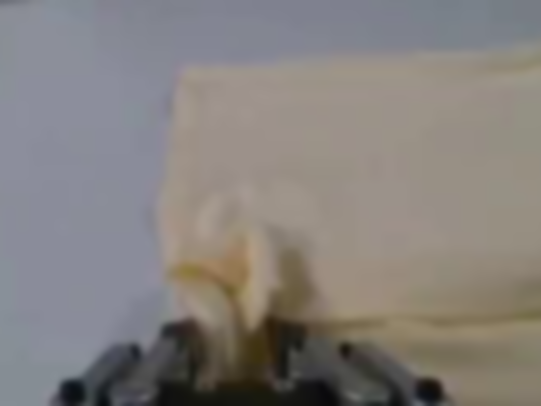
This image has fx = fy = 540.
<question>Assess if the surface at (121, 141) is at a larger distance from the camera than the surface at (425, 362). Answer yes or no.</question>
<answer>yes</answer>
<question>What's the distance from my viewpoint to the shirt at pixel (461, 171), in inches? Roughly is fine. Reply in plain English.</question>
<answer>It's roughly 13 in from the lens.</answer>
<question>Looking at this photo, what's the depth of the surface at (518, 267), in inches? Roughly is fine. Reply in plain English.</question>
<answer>Roughly 10 in.</answer>
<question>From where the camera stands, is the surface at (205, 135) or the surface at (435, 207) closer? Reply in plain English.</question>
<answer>The surface at (435, 207) is in front.</answer>
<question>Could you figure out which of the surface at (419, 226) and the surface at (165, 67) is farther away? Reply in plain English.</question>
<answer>The surface at (165, 67) is more distant.</answer>
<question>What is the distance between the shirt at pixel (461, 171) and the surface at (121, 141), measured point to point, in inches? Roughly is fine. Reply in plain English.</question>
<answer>~9 in</answer>
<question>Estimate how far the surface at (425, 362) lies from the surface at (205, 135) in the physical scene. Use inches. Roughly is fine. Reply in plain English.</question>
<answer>approx 8 in</answer>
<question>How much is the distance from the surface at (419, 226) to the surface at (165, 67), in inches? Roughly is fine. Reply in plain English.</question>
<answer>Roughly 11 in.</answer>
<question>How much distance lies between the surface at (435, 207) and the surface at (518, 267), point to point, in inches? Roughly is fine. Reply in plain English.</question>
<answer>About 2 in apart.</answer>
